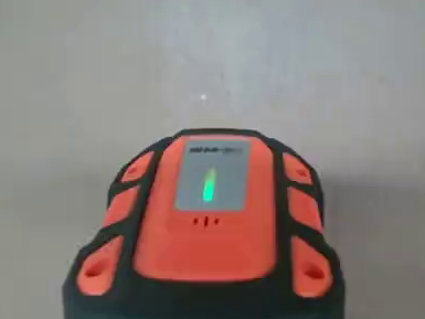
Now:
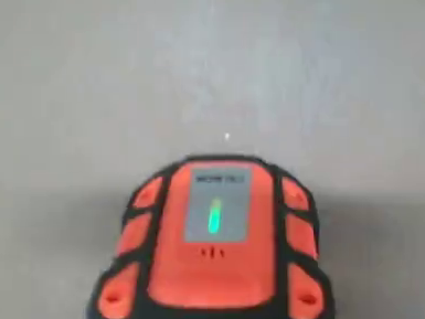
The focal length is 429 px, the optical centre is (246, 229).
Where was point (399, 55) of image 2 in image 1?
[355, 27]
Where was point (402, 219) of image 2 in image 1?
[358, 173]
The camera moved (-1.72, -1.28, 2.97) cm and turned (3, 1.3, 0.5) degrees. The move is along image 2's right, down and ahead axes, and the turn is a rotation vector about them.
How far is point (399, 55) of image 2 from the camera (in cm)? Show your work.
Match in image 1: (355, 27)
Lens distortion: small
Corrected for the turn = (355, 27) rotated by (-3, -1.3, -0.5) degrees = (341, 54)
Shift in x = 341 - 399 = -58 px
Pixels from centre = 341 - 246 = 95 px
Depth = (focal length · move right - pixels from centre · move ahead) / shift = (429 · (-1.72) - 95 · 2.97) / (-58) = (-737.88 - 282.15) / (-58) = -1020.03 / (-58) = 17.6 cm
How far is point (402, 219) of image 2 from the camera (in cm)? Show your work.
Match in image 1: (358, 173)
Lens distortion: small
Corrected for the turn = (358, 173) rotated by (-3, -1.3, -0.5) degrees = (347, 195)
Shift in x = 347 - 402 = -55 px
Pixels from centre = 347 - 246 = 101 px
Depth = (focal length · move right - pixels from centre · move ahead) / shift = (429 · (-1.72) - 101 · 2.97) / (-55) = (-737.88 - 299.97) / (-55) = -1037.85 / (-55) = 18.9 cm
